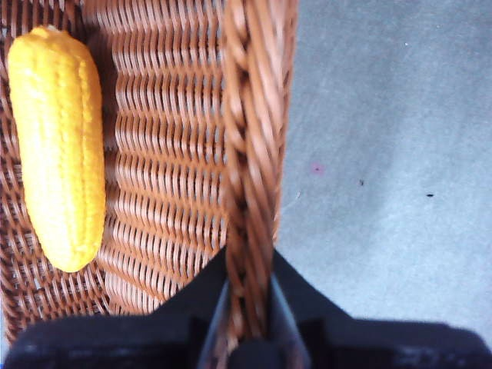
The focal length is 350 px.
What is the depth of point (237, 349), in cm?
7.2
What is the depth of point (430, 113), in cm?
27.8
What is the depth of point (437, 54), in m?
0.274
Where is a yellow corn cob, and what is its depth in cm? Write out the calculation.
Pixel: (55, 88)
Opposite edges: (45, 27), (80, 268)
Span in pixels = sqrt((80 - 45)^2 + (268 - 27)^2) = 244 px
Physical span: about 13.5 cm
Depth = focal length * physical span / span in pixels = 350 * 13.5 / 244 = 19.4 cm
